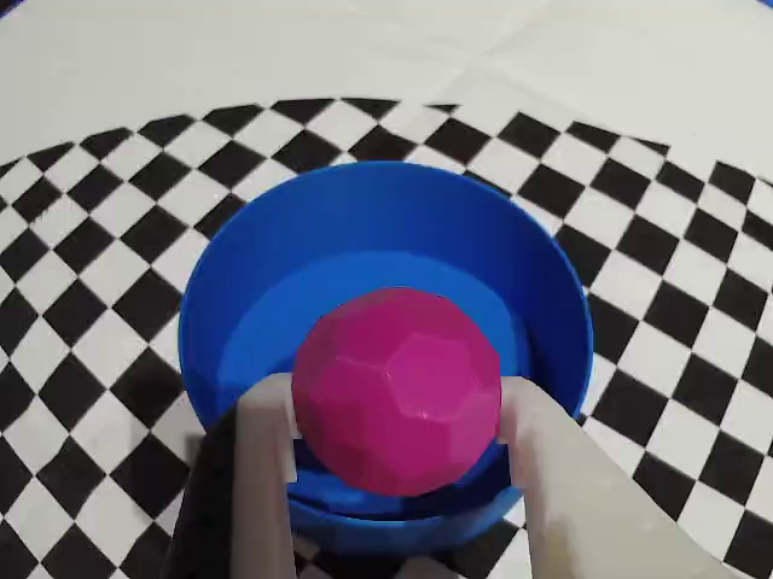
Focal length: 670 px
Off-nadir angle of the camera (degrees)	33°
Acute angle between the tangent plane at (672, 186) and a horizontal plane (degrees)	0°
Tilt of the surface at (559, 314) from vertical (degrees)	0°
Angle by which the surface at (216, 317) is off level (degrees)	88°
